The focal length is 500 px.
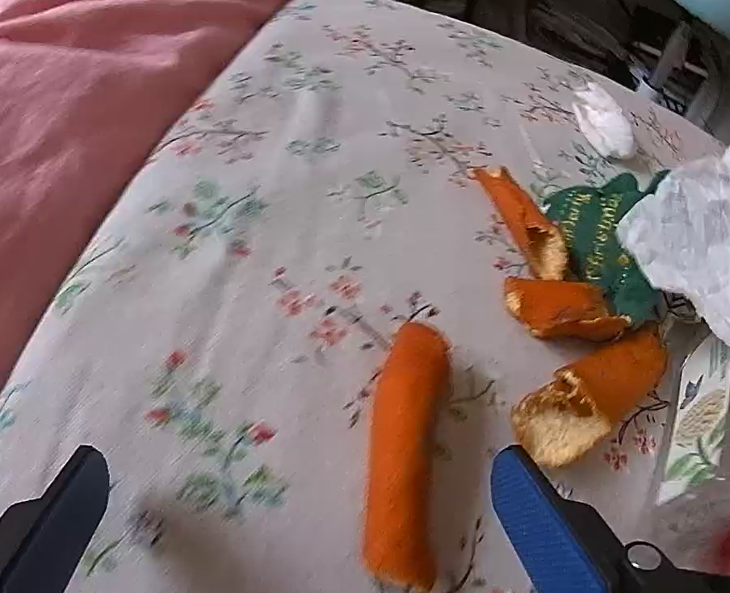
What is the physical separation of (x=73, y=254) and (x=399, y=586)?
0.147 metres

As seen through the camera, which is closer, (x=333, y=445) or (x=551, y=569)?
(x=551, y=569)

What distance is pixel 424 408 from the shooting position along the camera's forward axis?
128 millimetres

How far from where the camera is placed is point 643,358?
16.3 centimetres

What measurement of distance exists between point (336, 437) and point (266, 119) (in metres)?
0.147

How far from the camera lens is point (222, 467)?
12.2 cm

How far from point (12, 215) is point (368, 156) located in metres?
0.146

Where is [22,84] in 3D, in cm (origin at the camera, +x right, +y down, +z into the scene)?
(-13.9, -9.2, 15.7)

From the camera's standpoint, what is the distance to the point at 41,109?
0.159m

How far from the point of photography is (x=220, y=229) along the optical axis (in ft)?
0.552

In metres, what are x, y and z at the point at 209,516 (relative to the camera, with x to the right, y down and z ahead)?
(-0.038, 0.056, 0.113)

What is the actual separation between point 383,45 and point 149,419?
25.6 cm

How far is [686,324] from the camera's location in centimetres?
20.1

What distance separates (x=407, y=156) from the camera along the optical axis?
21.8cm

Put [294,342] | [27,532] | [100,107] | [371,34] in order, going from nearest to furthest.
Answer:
[27,532] < [294,342] < [100,107] < [371,34]

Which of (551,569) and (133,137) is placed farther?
(133,137)

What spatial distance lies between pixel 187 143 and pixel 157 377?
0.107m

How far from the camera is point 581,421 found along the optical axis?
142 millimetres

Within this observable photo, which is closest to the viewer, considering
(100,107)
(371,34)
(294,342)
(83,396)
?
(83,396)

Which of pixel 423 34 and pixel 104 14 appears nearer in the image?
pixel 104 14

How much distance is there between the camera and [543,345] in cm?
17.3

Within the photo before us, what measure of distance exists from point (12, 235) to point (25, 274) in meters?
0.016

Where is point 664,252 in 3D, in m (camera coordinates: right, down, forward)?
(0.109, -0.017, 0.156)
